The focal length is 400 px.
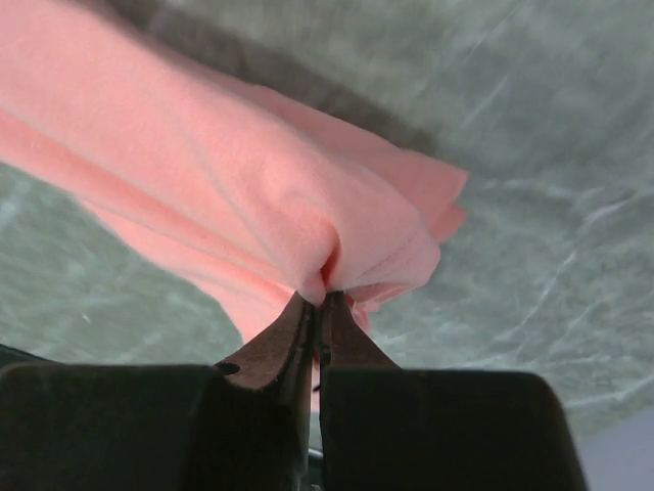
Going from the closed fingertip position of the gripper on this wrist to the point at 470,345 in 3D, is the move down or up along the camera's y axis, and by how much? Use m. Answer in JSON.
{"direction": "down", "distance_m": 0.055}

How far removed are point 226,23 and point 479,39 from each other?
11.0cm

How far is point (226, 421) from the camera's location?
39 mm

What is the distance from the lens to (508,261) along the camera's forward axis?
0.790 feet

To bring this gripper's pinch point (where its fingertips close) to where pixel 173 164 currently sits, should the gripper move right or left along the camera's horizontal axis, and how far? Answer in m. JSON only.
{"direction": "left", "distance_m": 0.066}

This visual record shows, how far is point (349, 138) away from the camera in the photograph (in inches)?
7.38

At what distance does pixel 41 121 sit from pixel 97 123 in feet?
0.09

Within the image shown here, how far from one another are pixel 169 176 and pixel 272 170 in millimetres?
57

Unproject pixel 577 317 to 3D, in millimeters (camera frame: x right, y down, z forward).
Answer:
(162, 49, 265)

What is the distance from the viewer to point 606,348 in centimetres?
28.2

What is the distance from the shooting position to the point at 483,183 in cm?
21.1

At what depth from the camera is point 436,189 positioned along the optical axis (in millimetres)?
198

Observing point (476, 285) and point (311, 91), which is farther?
point (476, 285)

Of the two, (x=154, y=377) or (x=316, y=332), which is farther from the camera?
(x=316, y=332)

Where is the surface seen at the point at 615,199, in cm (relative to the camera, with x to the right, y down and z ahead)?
(15.0, -2.3, 21.2)

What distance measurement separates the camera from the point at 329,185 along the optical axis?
0.485 feet

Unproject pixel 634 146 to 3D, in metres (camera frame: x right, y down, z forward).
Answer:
(0.147, -0.047, 0.194)

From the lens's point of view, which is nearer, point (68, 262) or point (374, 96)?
point (374, 96)

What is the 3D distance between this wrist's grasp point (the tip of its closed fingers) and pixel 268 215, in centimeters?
3.6

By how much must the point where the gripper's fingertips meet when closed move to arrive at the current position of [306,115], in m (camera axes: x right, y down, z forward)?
(-0.008, -0.078, 0.036)

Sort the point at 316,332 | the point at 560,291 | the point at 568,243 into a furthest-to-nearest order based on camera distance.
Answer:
the point at 560,291 > the point at 568,243 > the point at 316,332

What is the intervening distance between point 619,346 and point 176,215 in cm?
30.3

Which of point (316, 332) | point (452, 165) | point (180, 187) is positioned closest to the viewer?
point (316, 332)

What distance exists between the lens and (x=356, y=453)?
30 millimetres

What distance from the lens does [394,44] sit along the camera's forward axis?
17.4 cm

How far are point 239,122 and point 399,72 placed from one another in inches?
2.99

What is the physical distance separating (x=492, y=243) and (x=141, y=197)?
0.19 metres
